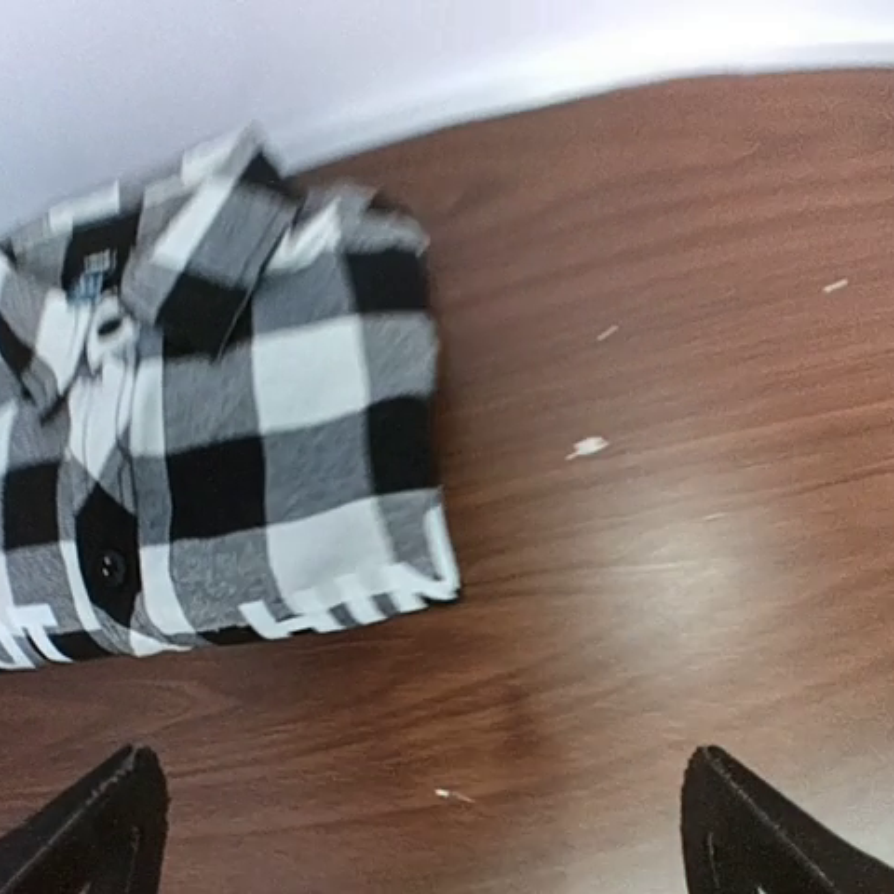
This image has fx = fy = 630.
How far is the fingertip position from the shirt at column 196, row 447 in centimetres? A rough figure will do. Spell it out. Fifteen centimetres
